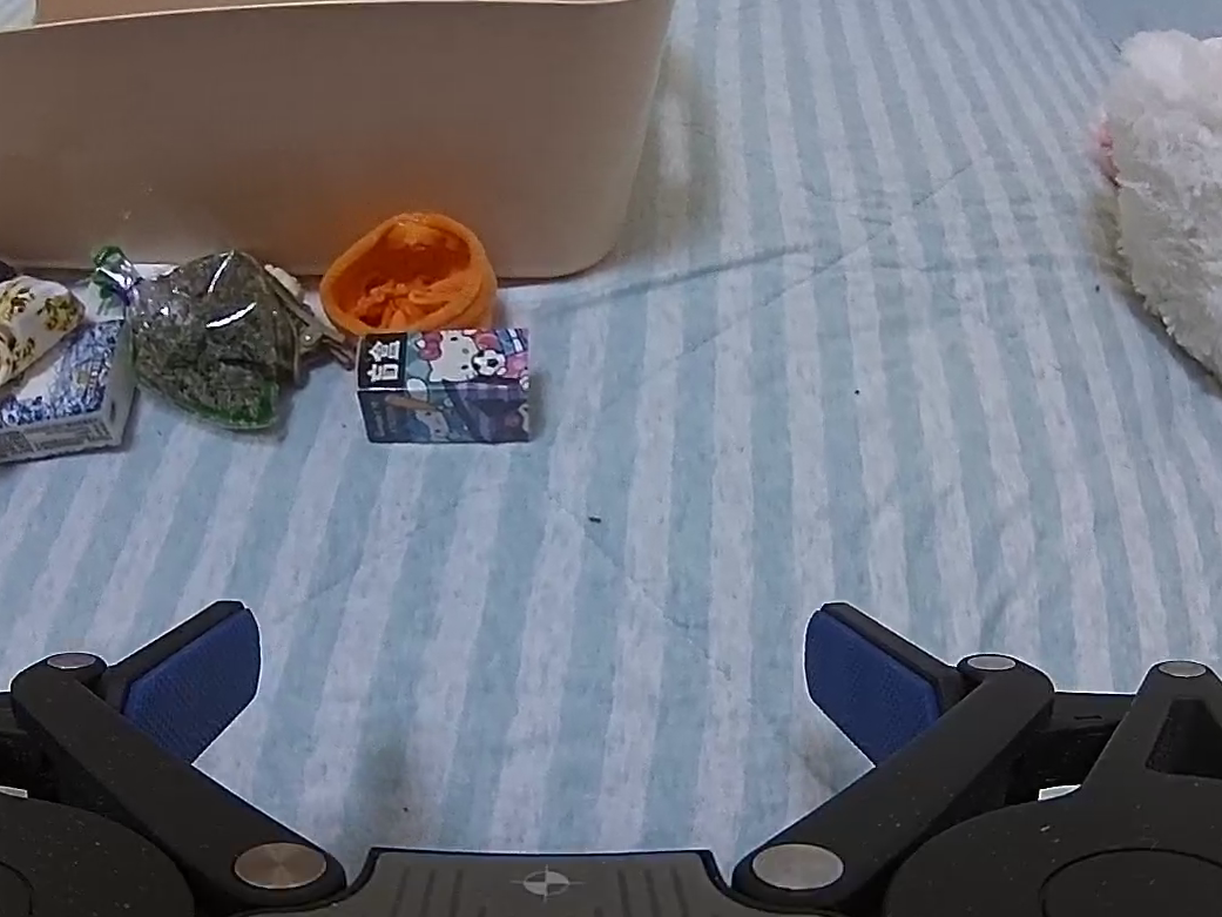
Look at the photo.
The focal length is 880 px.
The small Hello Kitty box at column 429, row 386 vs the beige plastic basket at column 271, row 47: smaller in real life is the small Hello Kitty box.
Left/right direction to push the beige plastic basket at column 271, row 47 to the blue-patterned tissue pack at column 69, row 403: left.
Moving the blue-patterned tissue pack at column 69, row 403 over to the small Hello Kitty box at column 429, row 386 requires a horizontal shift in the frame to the right.
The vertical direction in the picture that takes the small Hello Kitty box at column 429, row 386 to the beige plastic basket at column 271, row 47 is up.
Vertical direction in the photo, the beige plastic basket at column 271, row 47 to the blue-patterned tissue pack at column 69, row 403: down.
